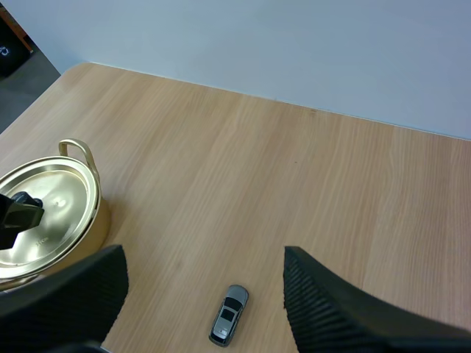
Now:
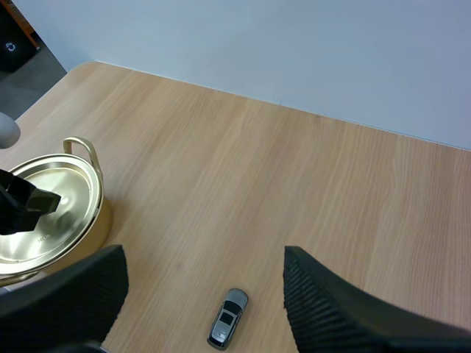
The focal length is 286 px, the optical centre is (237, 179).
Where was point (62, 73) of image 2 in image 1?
[56, 76]
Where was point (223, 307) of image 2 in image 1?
[224, 304]
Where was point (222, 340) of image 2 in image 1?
[224, 337]
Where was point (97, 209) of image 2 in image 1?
[95, 210]
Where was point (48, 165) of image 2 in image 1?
[44, 168]
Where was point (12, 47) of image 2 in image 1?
[6, 51]
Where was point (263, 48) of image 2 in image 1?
[256, 44]
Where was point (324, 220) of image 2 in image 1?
[323, 213]
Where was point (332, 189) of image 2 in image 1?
[329, 182]
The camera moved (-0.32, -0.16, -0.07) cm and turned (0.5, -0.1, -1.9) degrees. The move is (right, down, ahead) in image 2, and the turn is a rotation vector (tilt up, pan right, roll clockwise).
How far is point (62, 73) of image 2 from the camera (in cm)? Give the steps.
Same point in image 1: (56, 76)
Lens distortion: small
Corrected for the turn = (56, 76) rotated by (-0.5, 0.1, 1.9) degrees = (61, 73)
Shift in x = 61 - 62 = -1 px, too small to triangulate
Depth ≈ 192.0 cm
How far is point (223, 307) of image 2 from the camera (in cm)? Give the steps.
Same point in image 1: (224, 304)
Lens distortion: small
Corrected for the turn = (224, 304) rotated by (-0.5, 0.1, 1.9) degrees = (220, 306)
Shift in x = 220 - 223 = -3 px, too small to triangulate
Depth ≈ 33.0 cm
